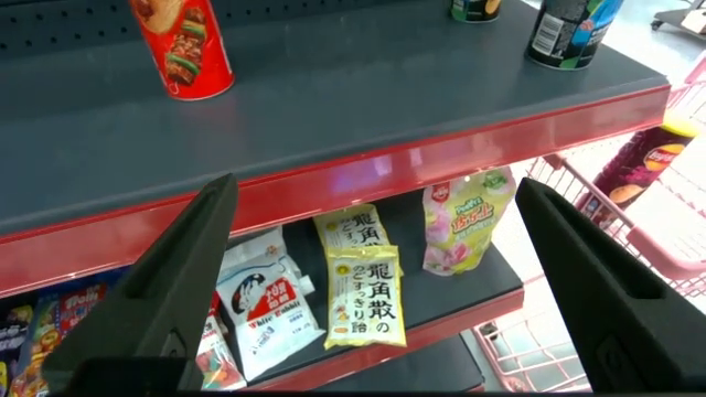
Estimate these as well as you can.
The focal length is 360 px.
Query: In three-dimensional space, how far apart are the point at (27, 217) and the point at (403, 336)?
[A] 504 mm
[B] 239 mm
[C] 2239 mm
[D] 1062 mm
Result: A
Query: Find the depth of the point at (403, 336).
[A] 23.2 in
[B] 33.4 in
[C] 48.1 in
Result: A
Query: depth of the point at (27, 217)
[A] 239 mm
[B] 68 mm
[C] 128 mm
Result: A
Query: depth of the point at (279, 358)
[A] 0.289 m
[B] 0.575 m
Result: B
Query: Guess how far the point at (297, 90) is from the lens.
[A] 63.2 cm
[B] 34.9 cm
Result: B
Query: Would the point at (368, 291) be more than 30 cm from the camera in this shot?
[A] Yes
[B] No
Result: A
